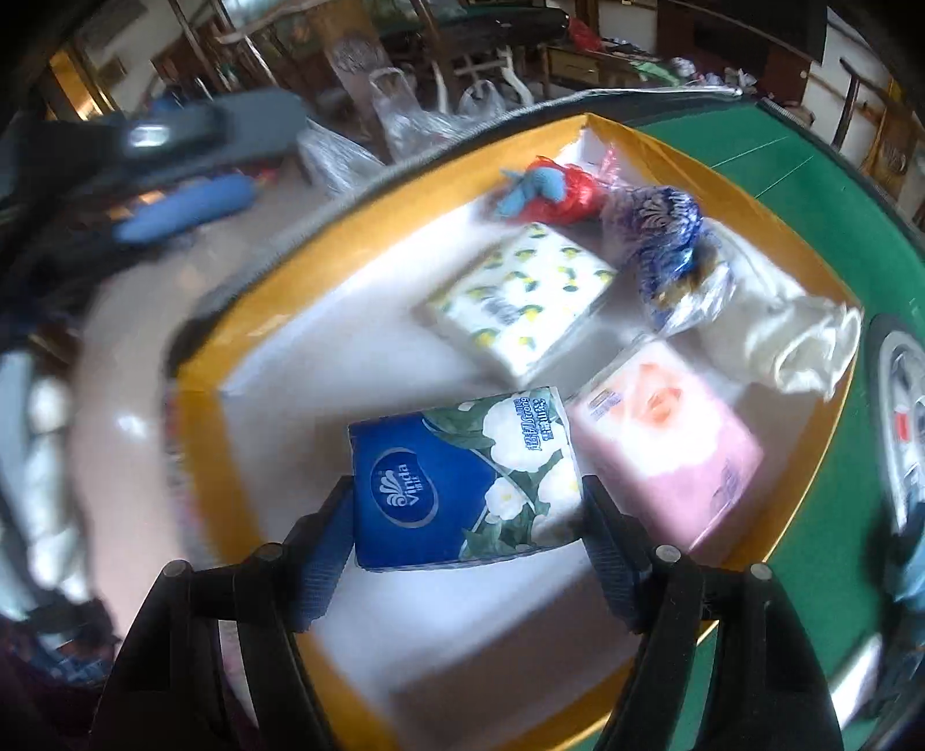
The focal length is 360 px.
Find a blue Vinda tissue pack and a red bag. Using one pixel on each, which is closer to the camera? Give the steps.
Blue Vinda tissue pack: pixel (463, 480), depth ~ 9.8 cm
Red bag: pixel (582, 197), depth ~ 16.0 cm
Comparison: 9.8 < 16.0
Closer to the camera: blue Vinda tissue pack
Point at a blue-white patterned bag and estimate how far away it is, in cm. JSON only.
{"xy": [665, 231], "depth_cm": 12.0}
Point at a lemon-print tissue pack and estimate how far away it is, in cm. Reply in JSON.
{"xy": [521, 295], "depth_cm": 14.1}
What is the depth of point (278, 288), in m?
0.152
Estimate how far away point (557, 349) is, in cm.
14.6
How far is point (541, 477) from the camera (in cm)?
9.7
